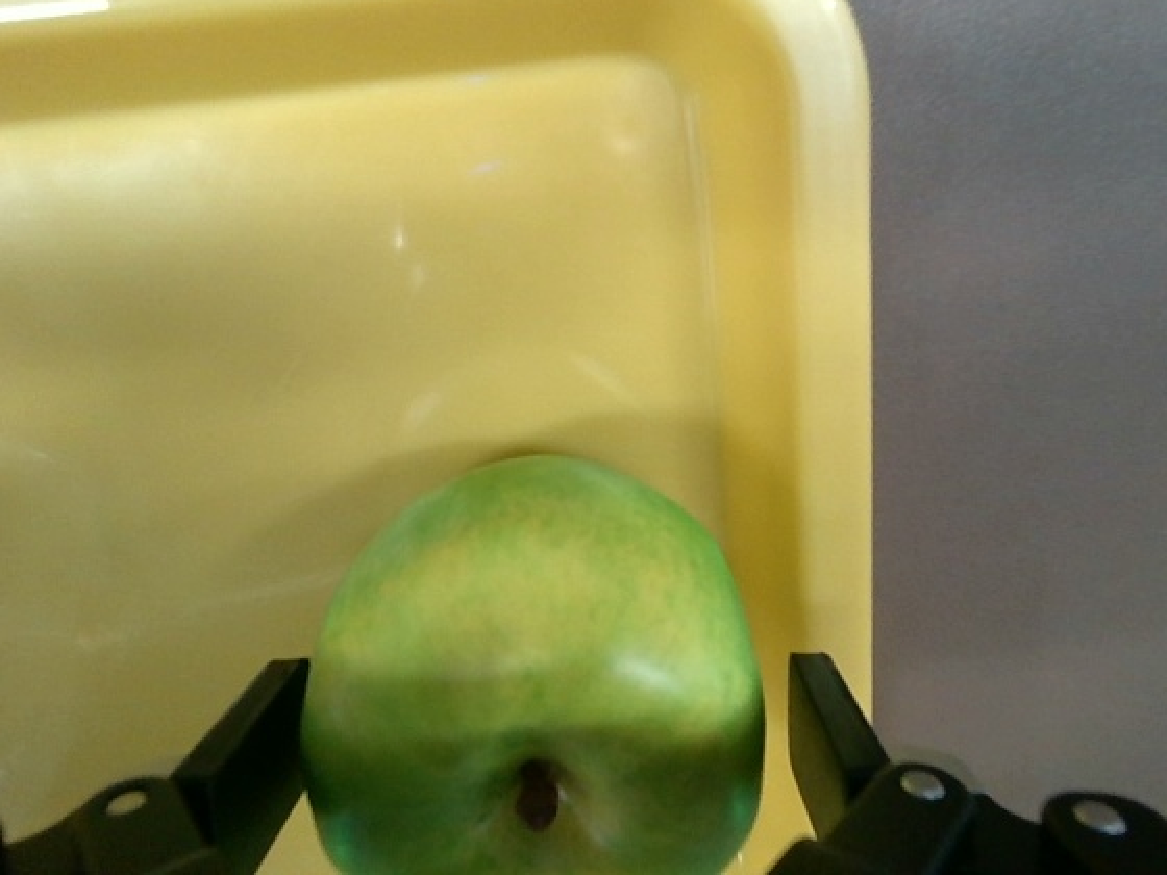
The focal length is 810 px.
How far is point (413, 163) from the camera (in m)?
0.15
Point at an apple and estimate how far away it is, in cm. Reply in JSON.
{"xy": [532, 698], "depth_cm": 11.3}
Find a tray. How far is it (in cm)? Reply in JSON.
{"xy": [342, 198], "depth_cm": 15.4}
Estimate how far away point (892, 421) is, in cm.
18.2
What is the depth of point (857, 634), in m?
0.16
